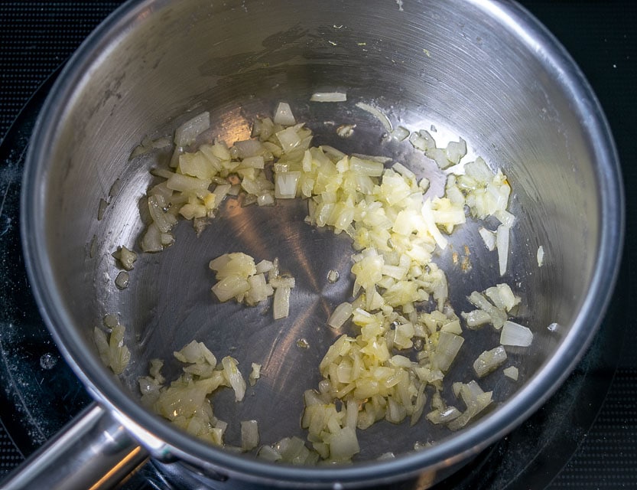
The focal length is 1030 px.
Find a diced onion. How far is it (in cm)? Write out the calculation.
Pixel: (502, 246)
Opposite edges: (502, 224), (502, 275)
Size in the image = 275 - 224 = 51 px
Real size: about 1.7 cm
Depth = focal length * real size / size in the image = 1030 * 1.7 / 51 = 34.3 cm
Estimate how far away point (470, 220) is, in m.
0.354
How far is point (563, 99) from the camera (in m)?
0.299
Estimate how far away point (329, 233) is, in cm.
35.0
